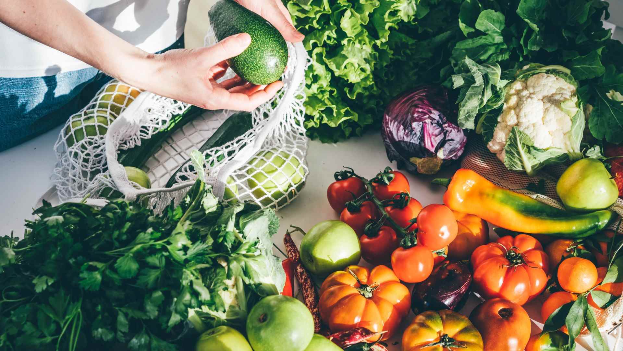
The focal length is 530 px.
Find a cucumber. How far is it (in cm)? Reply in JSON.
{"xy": [222, 137], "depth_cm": 74.3}
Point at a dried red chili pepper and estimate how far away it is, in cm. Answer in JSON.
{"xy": [303, 280], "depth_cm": 63.7}
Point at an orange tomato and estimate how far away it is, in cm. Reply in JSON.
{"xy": [364, 300], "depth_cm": 58.7}
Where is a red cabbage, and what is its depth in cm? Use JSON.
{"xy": [422, 130], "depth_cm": 72.9}
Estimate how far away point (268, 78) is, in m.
0.660
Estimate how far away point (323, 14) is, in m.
0.718
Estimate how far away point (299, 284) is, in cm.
64.8
